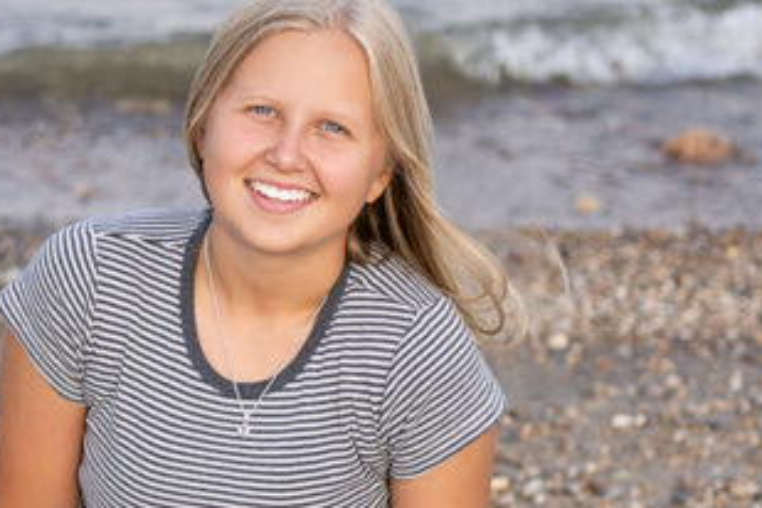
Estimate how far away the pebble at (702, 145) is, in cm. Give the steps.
Opposite edges: (661, 145), (744, 152)
True size ≈ 35.1 cm
Size in pixels = √((744 − 661)² + (152 − 145)²) = 83 px
Focal length ≈ 2310 px
Distance = focal length × true size ÷ size in pixels = 2310 × 35.1 ÷ 83 = 976.9 cm
